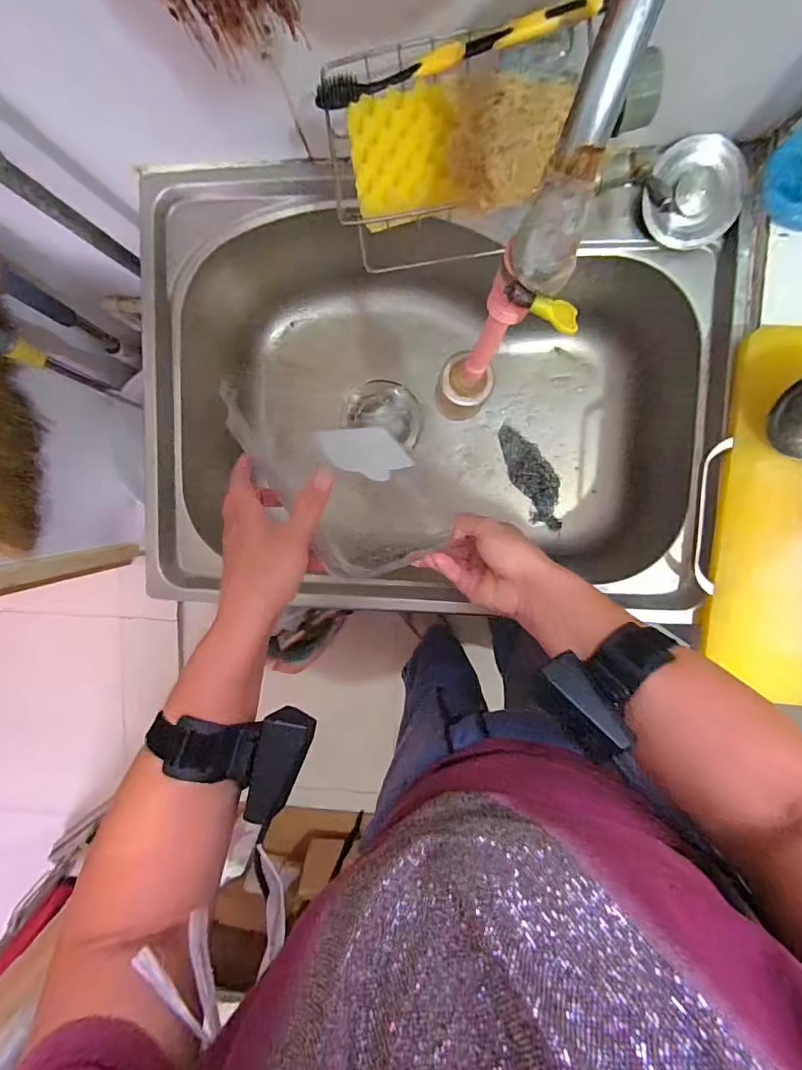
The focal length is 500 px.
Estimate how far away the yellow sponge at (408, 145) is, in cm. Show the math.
Opposite edges: (395, 89), (396, 224)
Physical size: about 8.8 cm
Apparent size = sqrt((396 - 395)^2 + (224 - 89)^2) = 135 px
Distance from the camera = focal length * physical size / apparent size = 500 * 8.8 / 135 = 32.6 cm
